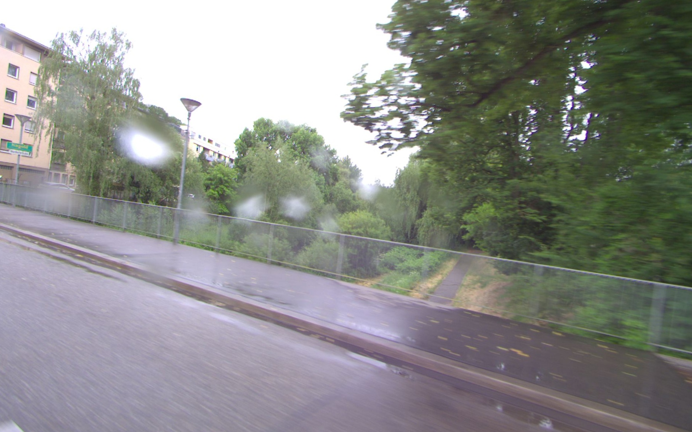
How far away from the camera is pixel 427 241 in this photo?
5098 centimetres

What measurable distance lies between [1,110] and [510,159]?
178 feet

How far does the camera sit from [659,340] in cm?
573

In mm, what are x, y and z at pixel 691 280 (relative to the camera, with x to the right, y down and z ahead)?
(5962, 1073, 6509)

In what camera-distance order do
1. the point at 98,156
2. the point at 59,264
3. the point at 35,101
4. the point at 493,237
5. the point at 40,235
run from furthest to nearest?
1. the point at 35,101
2. the point at 98,156
3. the point at 493,237
4. the point at 40,235
5. the point at 59,264

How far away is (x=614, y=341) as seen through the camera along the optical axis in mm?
6791

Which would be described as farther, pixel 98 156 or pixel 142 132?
pixel 142 132

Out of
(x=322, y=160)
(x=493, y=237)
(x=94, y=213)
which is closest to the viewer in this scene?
(x=94, y=213)

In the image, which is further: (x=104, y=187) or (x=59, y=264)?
(x=104, y=187)

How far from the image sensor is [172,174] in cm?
4938

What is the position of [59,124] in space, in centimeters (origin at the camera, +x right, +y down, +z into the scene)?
(-3220, -991, 4199)

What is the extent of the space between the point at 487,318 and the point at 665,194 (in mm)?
12331

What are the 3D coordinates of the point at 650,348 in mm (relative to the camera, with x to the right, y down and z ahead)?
(4505, 1889, 5550)

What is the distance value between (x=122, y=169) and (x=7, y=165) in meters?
14.9

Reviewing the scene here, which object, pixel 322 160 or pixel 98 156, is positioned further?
pixel 322 160

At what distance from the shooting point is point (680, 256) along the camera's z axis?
631 centimetres

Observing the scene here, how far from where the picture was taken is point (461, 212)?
844 inches

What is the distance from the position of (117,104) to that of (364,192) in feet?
101

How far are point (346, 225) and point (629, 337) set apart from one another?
27584 mm

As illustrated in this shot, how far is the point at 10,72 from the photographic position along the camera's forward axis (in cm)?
4403

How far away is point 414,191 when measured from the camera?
176 ft

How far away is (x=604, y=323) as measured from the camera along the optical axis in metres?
6.69

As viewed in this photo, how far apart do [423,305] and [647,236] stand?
18460 millimetres
